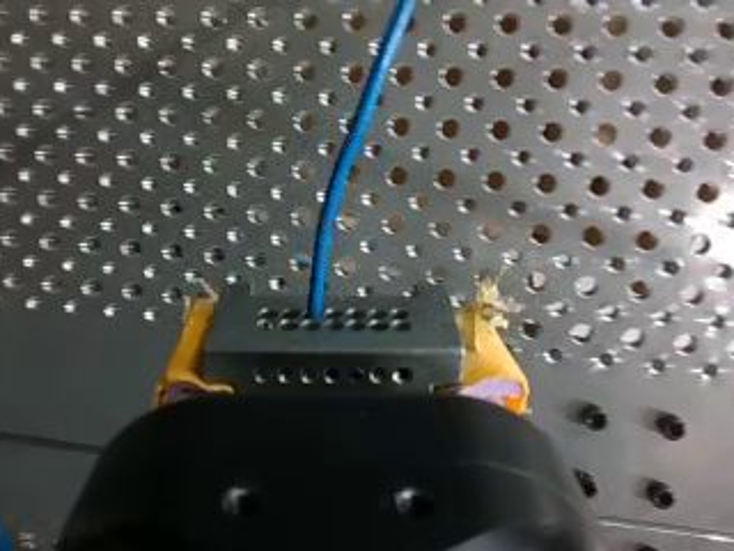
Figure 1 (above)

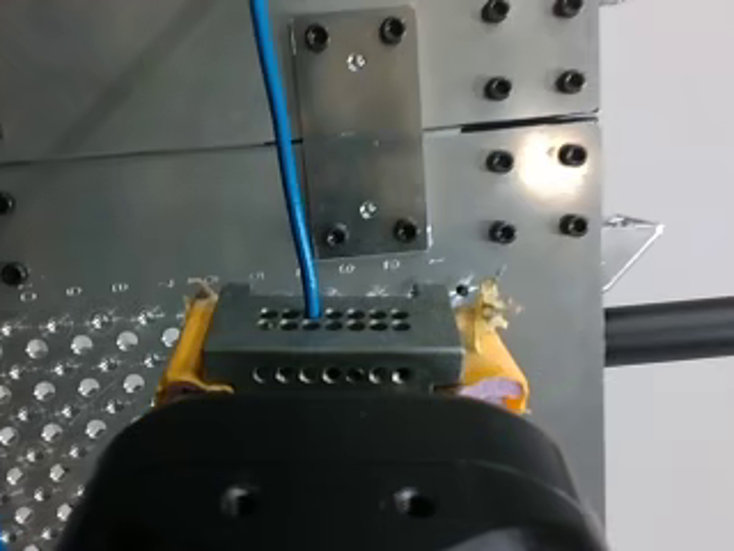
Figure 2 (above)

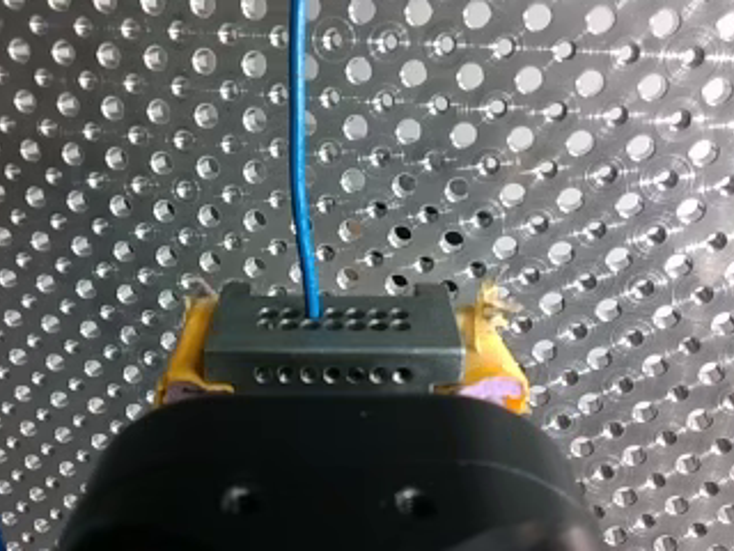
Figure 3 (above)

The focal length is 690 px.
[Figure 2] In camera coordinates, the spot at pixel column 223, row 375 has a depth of 11.0 centimeters.
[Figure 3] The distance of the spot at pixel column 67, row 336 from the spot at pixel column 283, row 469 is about 27.7 centimeters.
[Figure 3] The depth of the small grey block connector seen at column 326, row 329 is 11.7 centimeters.
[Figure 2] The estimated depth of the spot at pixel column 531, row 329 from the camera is 33.4 centimeters.
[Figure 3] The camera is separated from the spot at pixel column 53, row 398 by 33.4 centimeters.
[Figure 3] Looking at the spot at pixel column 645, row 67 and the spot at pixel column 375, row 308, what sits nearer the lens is the spot at pixel column 375, row 308.
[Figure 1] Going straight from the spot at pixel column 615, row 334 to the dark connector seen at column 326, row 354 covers 22.3 centimeters.
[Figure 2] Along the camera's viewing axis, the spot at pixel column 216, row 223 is 30.2 centimeters out.
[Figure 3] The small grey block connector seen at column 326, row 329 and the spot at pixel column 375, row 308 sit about 1.0 centimeters from each other.
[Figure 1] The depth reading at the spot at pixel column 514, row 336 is 30.0 centimeters.
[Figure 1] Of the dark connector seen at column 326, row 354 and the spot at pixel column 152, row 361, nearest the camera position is the dark connector seen at column 326, row 354.
